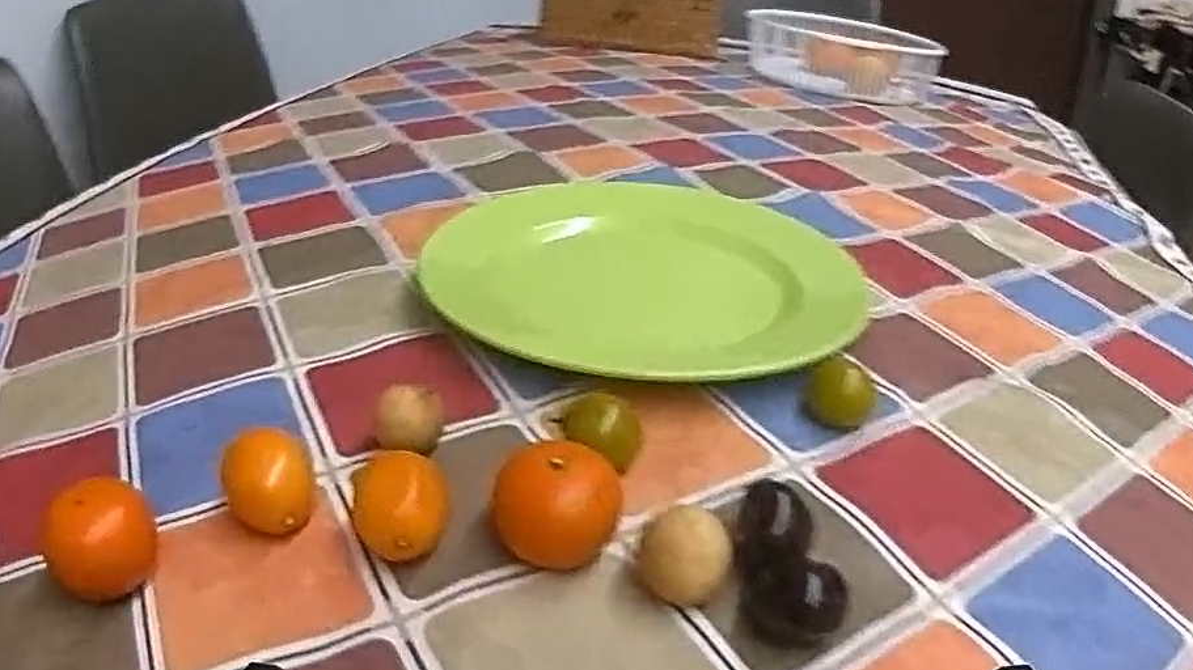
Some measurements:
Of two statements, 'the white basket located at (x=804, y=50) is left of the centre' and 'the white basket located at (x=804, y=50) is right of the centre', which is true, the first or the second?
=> the second
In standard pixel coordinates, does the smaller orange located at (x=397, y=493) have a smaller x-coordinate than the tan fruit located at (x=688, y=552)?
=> yes
